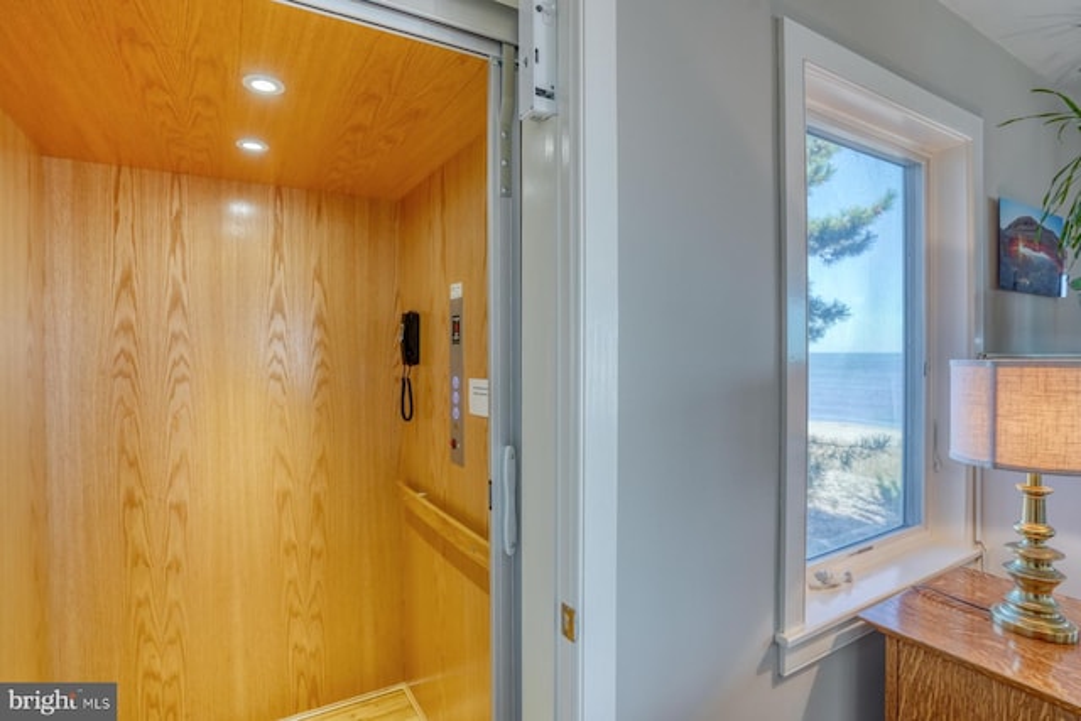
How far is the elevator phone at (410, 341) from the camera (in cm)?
225.6
